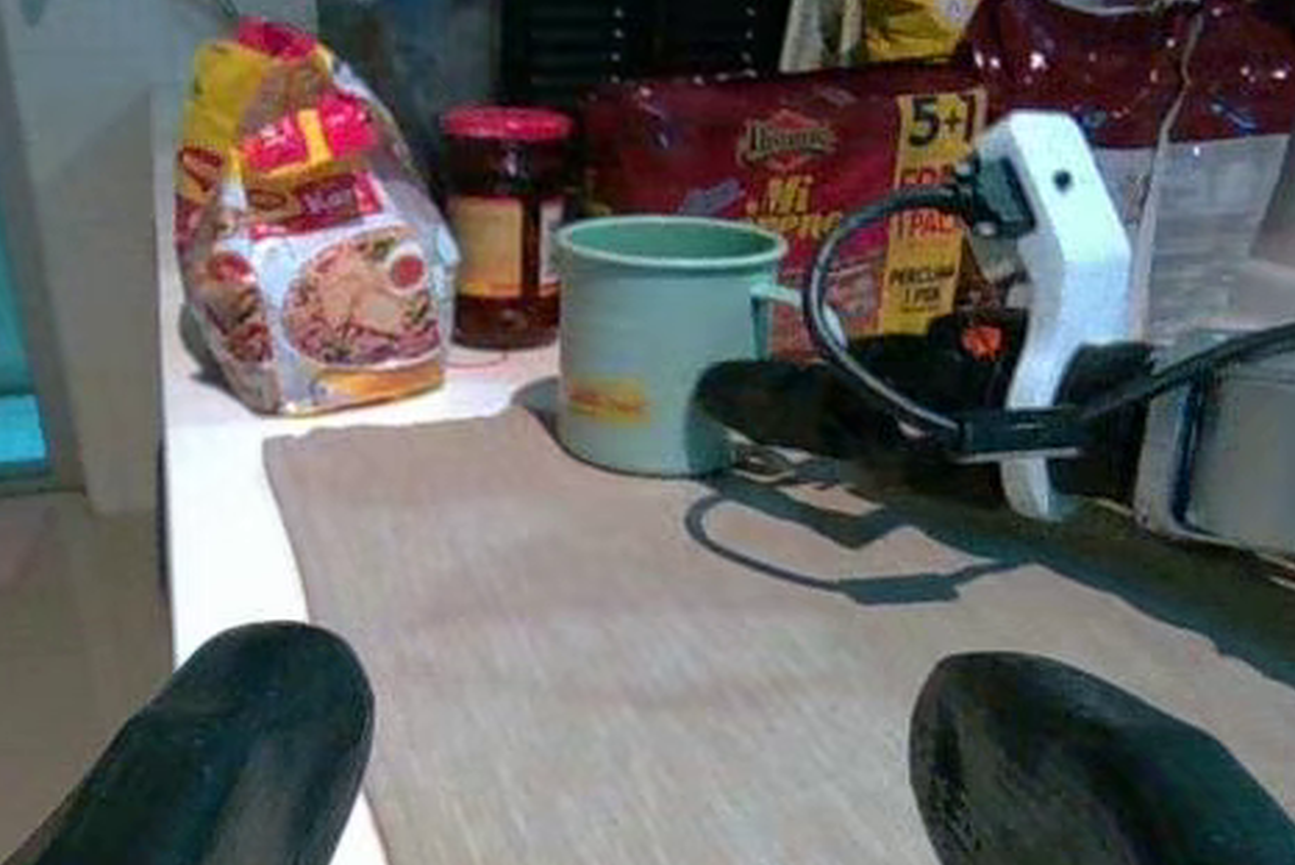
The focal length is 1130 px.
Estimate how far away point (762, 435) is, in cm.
37.2
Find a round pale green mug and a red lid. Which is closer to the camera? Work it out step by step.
Round pale green mug: at (668, 298), depth ≈ 38.3 cm
Red lid: at (468, 123), depth ≈ 51.9 cm
Comparison: 38.3 < 51.9
Closer: round pale green mug
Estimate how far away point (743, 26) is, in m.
0.669
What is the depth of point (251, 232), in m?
0.443
